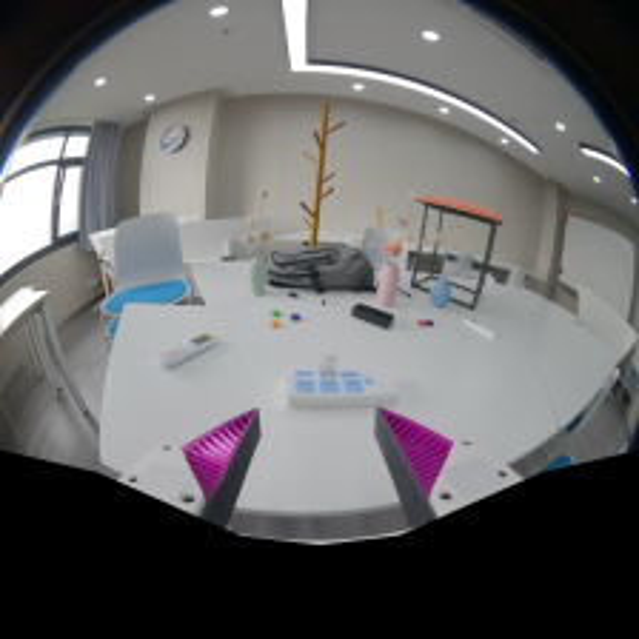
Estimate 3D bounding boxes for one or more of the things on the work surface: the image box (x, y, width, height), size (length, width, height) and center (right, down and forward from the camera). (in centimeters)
- white power strip: [285, 371, 112, 37], [20.6, 5.9, 3.1], [4.0, 13.7, 45.8] cm

